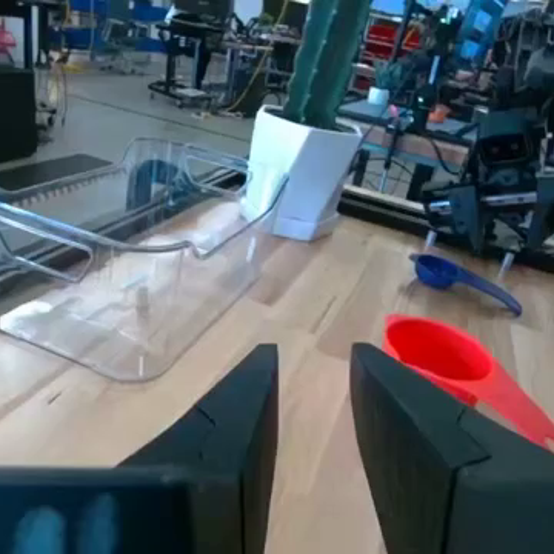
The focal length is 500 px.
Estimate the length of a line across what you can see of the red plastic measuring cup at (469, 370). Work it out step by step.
Physical size ≈ 12.8 cm
Edges: (388, 318), (553, 425)
Size in pixels = √((553 - 388)² + (425 - 318)²) = 197 px
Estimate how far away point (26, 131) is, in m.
3.509
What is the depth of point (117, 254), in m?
0.293
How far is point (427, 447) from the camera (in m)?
0.067
